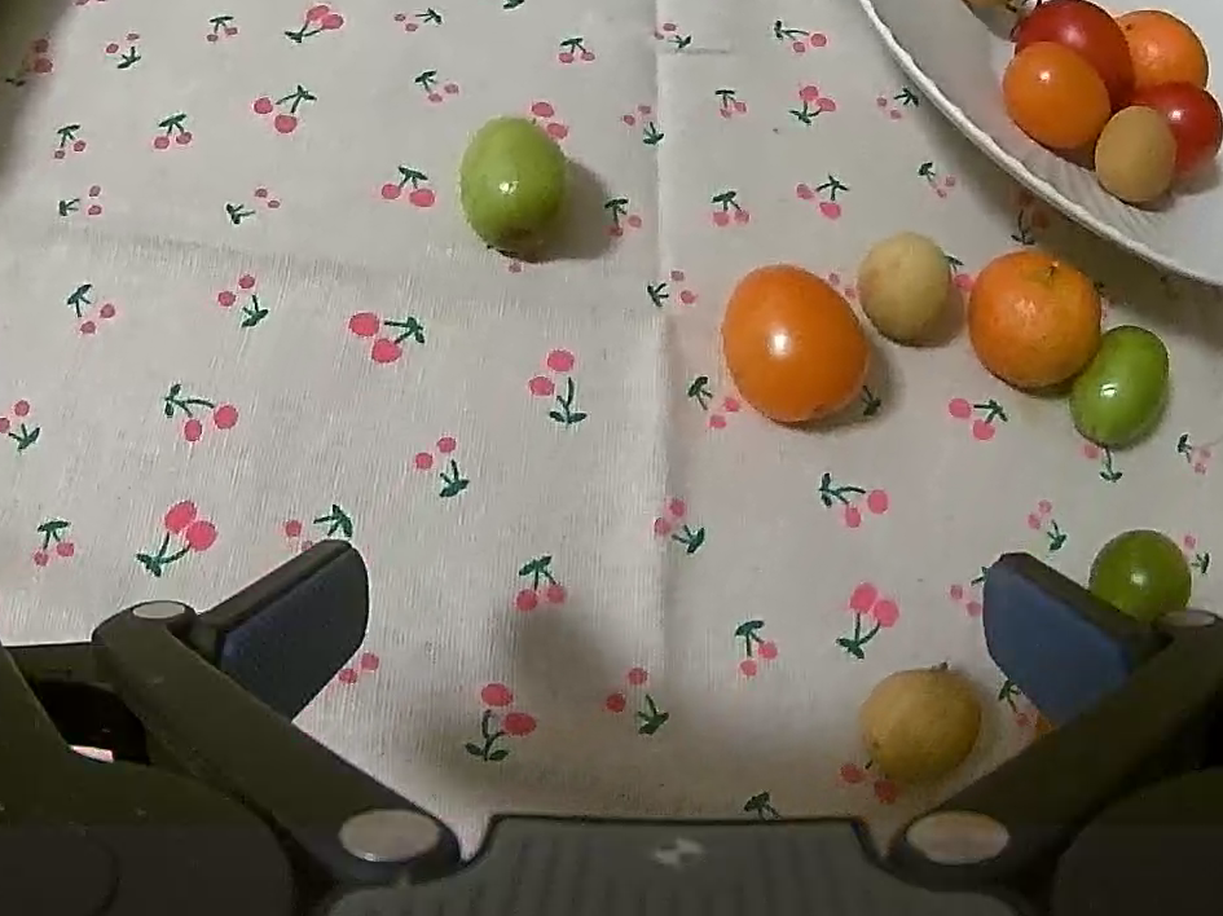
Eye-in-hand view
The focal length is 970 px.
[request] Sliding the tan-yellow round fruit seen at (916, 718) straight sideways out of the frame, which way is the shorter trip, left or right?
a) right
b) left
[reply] a
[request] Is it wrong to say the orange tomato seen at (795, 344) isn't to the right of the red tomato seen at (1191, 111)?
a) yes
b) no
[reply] b
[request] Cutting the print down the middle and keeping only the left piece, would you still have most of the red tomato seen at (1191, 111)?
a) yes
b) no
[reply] b
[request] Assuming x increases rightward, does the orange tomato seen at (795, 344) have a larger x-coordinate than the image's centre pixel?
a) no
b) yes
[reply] b
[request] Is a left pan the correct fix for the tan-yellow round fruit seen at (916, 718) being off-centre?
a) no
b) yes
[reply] a
